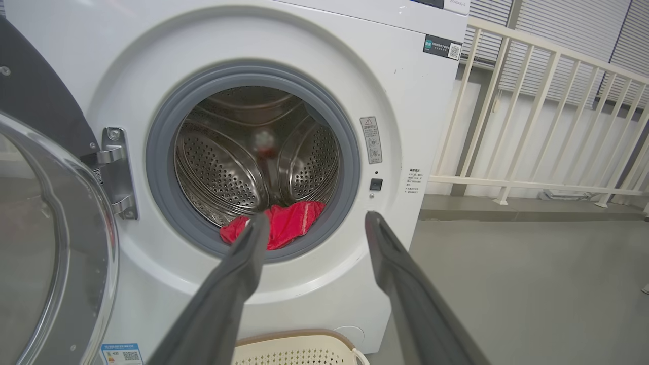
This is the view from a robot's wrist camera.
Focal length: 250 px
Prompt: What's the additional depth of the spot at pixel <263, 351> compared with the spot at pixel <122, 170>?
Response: ~0.135 m

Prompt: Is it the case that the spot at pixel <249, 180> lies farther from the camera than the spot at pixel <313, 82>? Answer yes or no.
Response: Yes

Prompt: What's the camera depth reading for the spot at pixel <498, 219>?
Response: ~1.406 m

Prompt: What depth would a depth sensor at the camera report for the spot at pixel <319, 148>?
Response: ~0.739 m

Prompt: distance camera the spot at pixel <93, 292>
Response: ~0.232 m

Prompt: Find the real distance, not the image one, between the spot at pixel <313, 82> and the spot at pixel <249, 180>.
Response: ~0.456 m

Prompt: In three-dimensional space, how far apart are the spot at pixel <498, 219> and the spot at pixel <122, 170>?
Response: ~1.688 m

